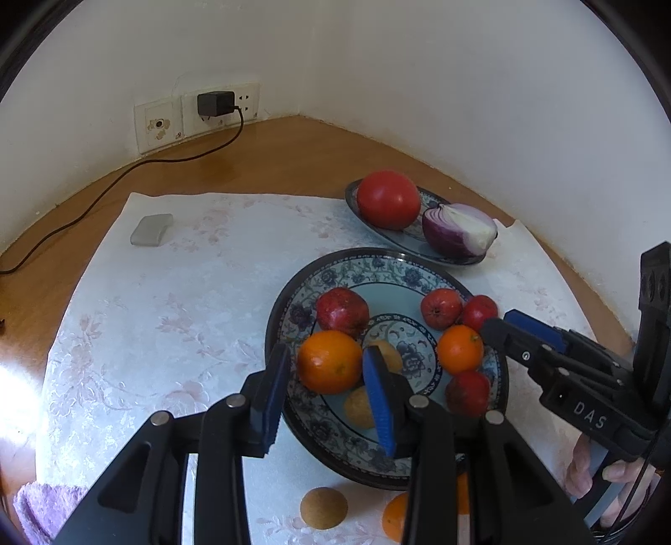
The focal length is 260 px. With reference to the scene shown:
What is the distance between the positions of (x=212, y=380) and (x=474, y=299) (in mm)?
184

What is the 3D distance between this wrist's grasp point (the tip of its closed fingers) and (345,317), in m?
0.025

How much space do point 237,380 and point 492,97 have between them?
1.845 feet

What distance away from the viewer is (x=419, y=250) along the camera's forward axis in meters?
0.238

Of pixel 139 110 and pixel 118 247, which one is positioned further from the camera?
pixel 139 110

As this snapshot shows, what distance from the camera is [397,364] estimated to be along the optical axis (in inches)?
5.31

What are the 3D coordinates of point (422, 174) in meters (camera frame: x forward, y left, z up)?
(0.421, -0.181, 0.208)

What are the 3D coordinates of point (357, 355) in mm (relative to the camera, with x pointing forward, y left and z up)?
(125, -17, -35)

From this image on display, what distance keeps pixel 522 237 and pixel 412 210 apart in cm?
26.0

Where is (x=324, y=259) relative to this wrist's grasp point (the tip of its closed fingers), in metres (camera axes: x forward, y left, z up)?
(0.057, 0.000, 0.055)

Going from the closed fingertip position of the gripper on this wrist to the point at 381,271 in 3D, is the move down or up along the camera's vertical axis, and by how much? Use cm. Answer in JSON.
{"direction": "up", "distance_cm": 4.7}

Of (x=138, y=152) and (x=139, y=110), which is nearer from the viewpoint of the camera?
(x=139, y=110)

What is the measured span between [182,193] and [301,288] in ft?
0.674

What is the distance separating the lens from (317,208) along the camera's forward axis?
269mm

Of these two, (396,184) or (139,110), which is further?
(139,110)

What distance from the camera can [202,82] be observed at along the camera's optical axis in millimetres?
307

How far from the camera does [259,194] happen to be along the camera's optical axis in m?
0.273

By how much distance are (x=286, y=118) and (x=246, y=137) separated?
185 millimetres

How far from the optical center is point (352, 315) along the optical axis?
14.4 cm

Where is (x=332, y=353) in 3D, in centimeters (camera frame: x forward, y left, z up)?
(12.1, -0.4, -3.2)

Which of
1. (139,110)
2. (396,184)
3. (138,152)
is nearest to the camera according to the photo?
(396,184)

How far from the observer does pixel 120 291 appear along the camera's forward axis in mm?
155

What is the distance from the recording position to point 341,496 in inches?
3.72

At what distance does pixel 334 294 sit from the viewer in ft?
0.499

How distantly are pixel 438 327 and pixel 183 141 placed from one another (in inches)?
18.79

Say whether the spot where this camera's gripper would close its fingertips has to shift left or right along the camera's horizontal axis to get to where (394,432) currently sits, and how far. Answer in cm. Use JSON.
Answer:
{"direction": "right", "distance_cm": 2.2}

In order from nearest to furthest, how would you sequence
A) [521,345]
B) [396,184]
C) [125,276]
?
[521,345] < [125,276] < [396,184]
